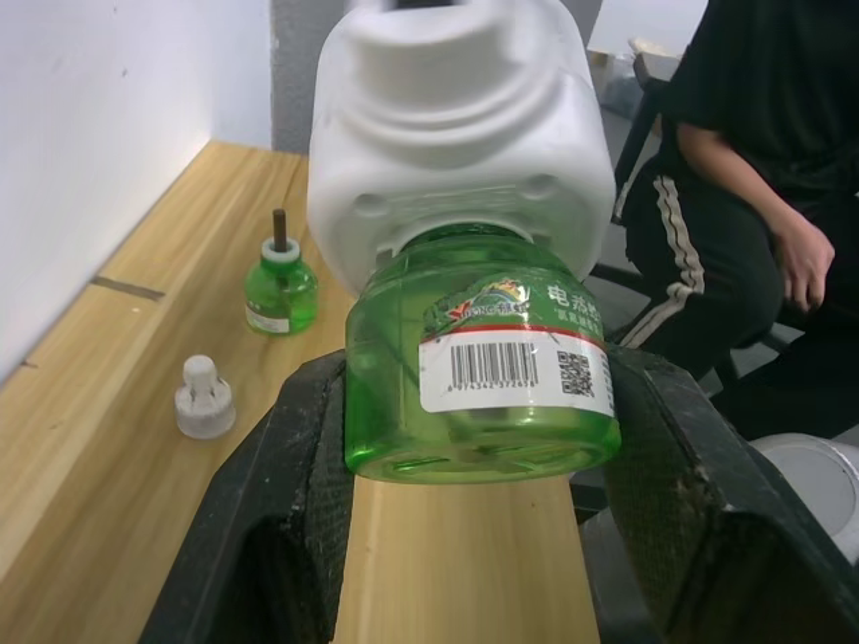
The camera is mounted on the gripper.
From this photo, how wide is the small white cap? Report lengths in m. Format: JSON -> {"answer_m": 0.025}
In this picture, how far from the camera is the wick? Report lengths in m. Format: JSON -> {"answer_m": 0.286}
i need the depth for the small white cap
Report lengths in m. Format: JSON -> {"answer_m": 0.233}
